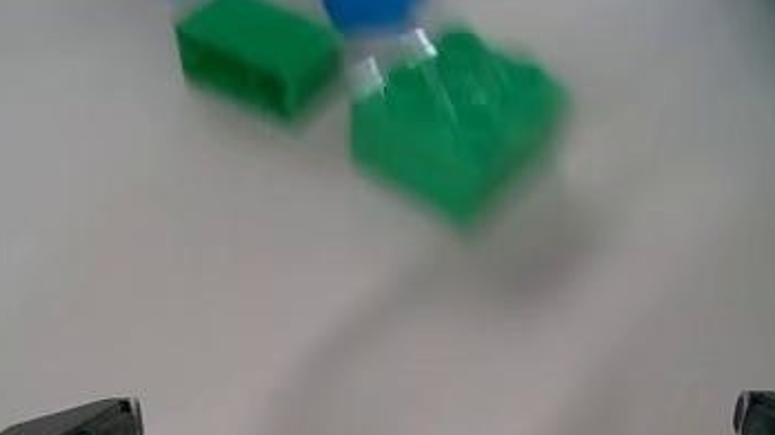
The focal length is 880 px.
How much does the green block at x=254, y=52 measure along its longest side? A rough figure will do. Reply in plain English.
Probably 3 cm.
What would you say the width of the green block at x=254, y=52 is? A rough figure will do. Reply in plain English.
It measures about 2 cm.
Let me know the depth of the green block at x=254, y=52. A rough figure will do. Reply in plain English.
It's 18 cm away.
